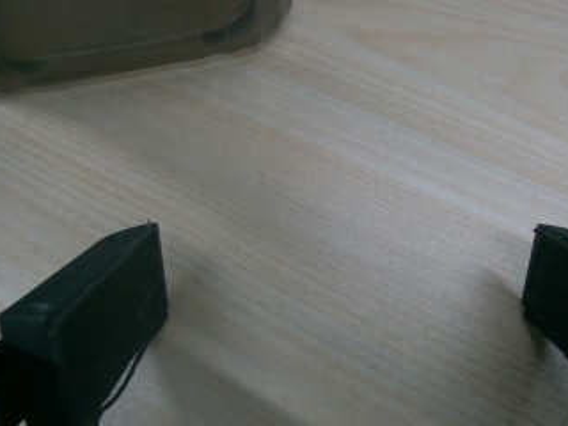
The surface at (x=52, y=27) closer than the surface at (x=432, y=116)? Answer: no
Along the viewing direction, how far away is the surface at (x=226, y=98)? Answer: 13.0 cm
Quick one: the surface at (x=545, y=38) or the surface at (x=247, y=311), which is farther out from the camera? Answer: the surface at (x=545, y=38)
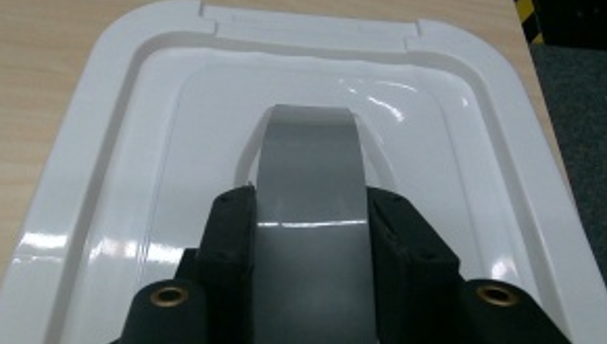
The surface at (x=597, y=144) closer than the surface at (x=389, y=199)? Answer: no
Along the viewing direction, how far away is the surface at (x=63, y=117)? Answer: 18.7 cm
Quick one: the surface at (x=209, y=57) or the surface at (x=265, y=261), which is farther out from the camera? Answer: the surface at (x=209, y=57)
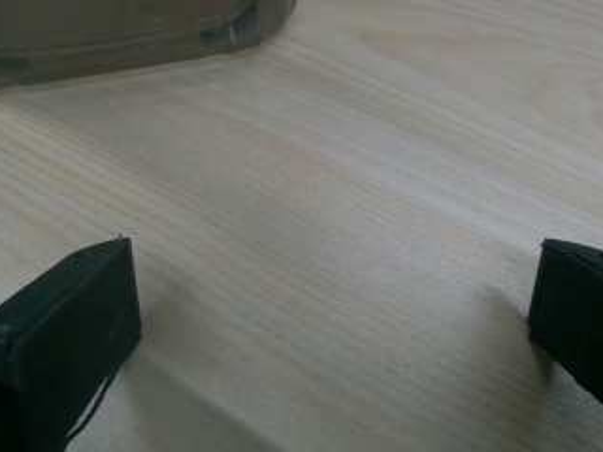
The surface at (x=136, y=339) closer than the surface at (x=91, y=123)? Answer: yes
Along the viewing direction, how far away is the surface at (x=475, y=166)? Answer: 11.8 cm
Quick one: the surface at (x=66, y=270) or the surface at (x=46, y=242), which is farther out from the camera? Answer: the surface at (x=46, y=242)
